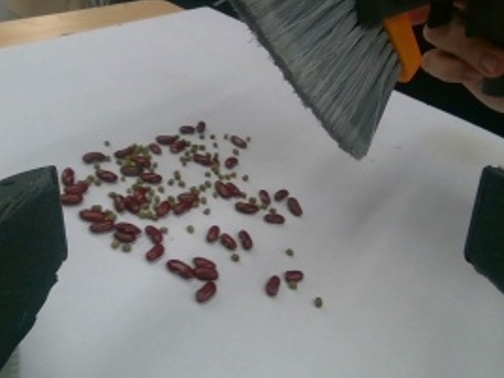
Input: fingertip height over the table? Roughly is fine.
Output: 133 mm
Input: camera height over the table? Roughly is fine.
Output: 199 mm
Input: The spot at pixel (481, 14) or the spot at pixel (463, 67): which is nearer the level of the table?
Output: The spot at pixel (463, 67)
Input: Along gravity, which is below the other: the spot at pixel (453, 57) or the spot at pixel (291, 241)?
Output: The spot at pixel (291, 241)
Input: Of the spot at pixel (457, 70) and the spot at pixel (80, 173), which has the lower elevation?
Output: The spot at pixel (80, 173)
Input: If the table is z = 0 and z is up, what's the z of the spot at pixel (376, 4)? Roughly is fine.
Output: 156 mm
